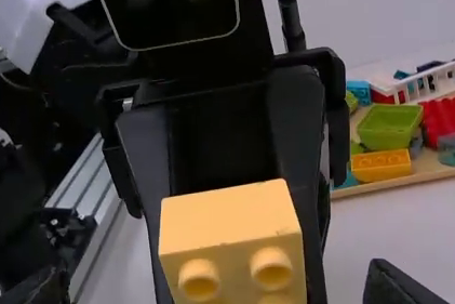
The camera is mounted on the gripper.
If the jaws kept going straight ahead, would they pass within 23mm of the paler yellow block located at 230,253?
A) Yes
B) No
A) Yes
